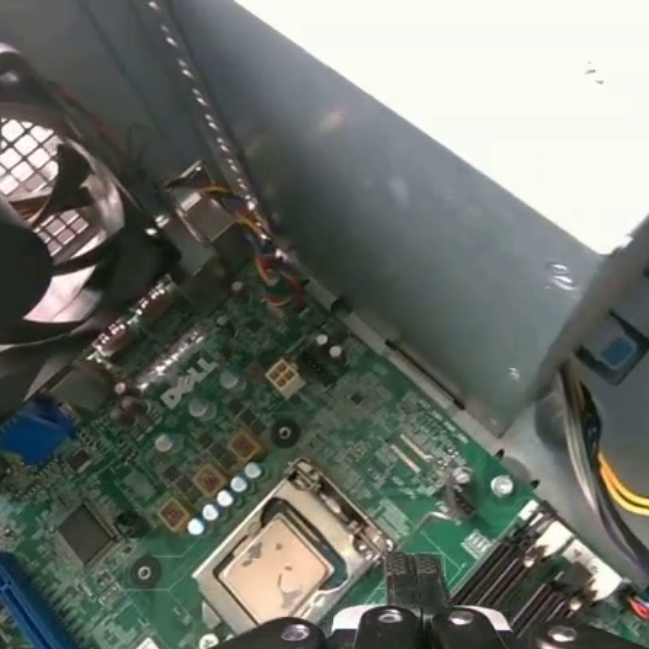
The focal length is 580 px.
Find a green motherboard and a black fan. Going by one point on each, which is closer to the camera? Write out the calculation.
Green motherboard: at (249, 399), depth: about 24.1 cm
Black fan: at (3, 313), depth: about 16.5 cm
Depths: 16.5 < 24.1
Closer to the camera: black fan
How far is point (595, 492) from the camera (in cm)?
20.5
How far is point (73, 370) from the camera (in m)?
0.23
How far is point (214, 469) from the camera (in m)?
0.23
